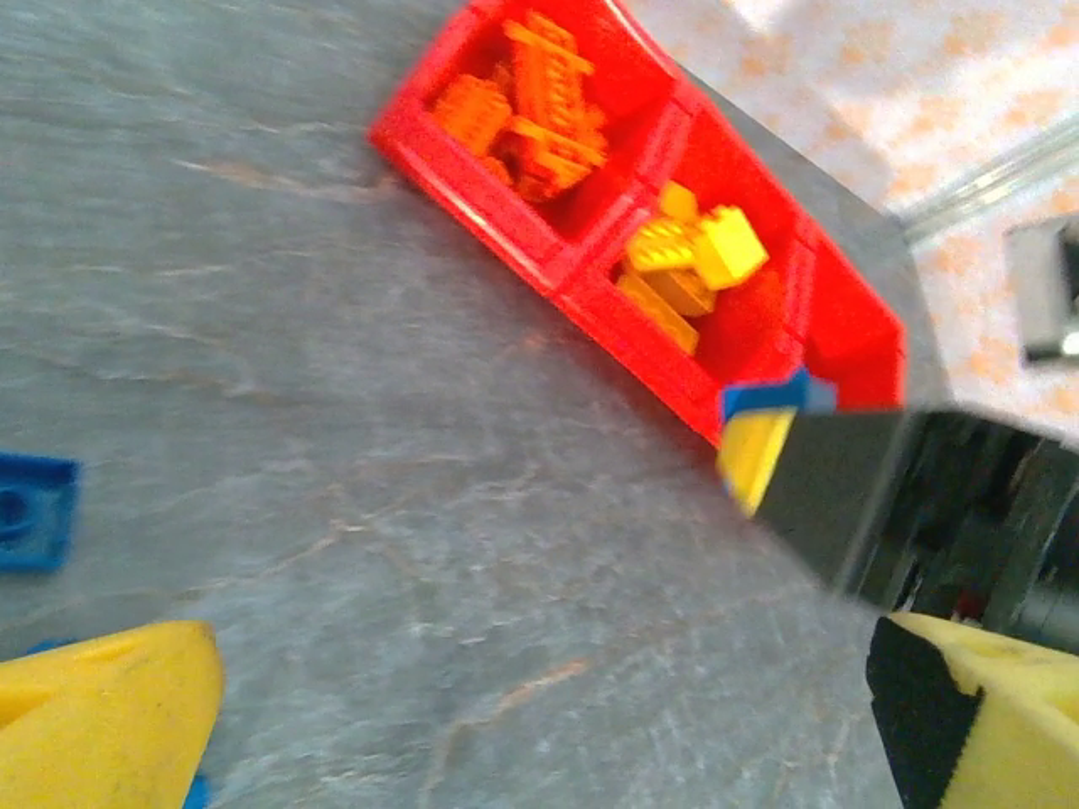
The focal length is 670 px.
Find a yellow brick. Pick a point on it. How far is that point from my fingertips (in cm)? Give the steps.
Where the fingertips would meet: pixel (539, 651), depth ≈ 9.4 cm
Yellow brick: pixel (729, 251), depth ≈ 41.7 cm
Ahead = object depth - fingertip depth = 41.7 - 9.4 = 32.3 cm
Right of the fingertips ≈ 12.4 cm
Down from the fingertips ≈ -13.2 cm
Straight-line distance = sqrt(ahead^2 + right^2 + down^2) = sqrt(32.3^2 + 12.4^2 + (-13.2)^2) = 37.0 cm
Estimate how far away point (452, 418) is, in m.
0.318
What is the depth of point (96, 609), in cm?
21.1
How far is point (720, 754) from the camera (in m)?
0.347
